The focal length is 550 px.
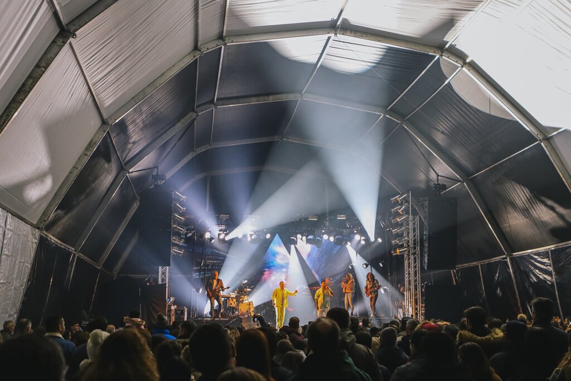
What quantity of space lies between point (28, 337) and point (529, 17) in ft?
34.1

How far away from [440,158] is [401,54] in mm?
4196

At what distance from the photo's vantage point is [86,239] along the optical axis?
12.8 meters

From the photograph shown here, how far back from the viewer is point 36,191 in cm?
890

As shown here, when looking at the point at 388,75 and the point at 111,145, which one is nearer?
the point at 111,145

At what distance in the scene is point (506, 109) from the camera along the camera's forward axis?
12.5 meters

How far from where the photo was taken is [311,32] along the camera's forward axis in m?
11.9

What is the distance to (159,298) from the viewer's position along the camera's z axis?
14.4m

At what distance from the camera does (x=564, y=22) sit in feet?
30.9

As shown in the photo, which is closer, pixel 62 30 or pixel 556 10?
pixel 62 30

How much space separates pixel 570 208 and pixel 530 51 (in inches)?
159

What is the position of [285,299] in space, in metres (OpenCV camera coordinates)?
(0.01, 3.80, 19.06)

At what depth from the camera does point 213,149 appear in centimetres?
1916

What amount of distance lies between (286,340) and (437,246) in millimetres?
11096

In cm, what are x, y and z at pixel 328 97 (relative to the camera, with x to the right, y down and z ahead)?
(125, -267, 1584)

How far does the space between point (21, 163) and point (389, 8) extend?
744 centimetres

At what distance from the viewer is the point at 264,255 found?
901 inches

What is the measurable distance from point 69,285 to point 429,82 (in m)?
9.77

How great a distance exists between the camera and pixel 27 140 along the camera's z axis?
7.68m

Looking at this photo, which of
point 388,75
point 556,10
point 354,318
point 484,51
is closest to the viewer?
point 354,318

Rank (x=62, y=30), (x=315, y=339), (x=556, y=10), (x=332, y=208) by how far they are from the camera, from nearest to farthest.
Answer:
1. (x=315, y=339)
2. (x=62, y=30)
3. (x=556, y=10)
4. (x=332, y=208)

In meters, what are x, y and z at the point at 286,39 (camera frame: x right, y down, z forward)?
(0.03, -3.41, 12.41)

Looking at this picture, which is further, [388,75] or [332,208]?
[332,208]
